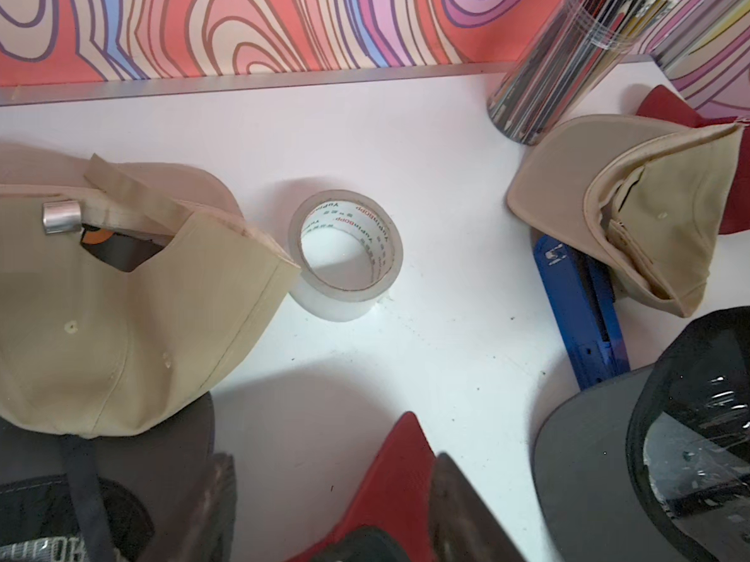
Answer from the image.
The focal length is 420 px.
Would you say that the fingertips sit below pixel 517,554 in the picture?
No.
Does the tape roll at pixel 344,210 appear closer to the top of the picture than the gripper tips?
Yes.
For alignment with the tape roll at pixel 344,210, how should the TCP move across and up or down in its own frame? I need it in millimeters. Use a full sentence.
To line the gripper up with the tape roll at pixel 344,210 in its own frame, it should move 15 mm right and 62 mm down.
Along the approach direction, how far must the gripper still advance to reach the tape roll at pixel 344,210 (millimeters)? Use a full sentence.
In the pointing direction, the distance still to close between the jaws and the tape roll at pixel 344,210 is 284 mm.
